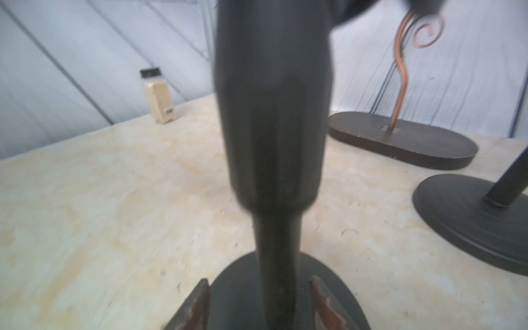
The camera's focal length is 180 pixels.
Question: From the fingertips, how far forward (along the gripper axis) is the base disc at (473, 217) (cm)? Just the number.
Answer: 7.8

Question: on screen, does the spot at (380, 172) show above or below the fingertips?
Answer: above

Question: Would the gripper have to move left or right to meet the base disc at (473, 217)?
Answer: right

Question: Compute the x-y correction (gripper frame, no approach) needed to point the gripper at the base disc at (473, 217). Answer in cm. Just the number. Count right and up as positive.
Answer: [19.9, -2.1]

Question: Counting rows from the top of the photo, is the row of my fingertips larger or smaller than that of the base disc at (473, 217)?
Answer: larger

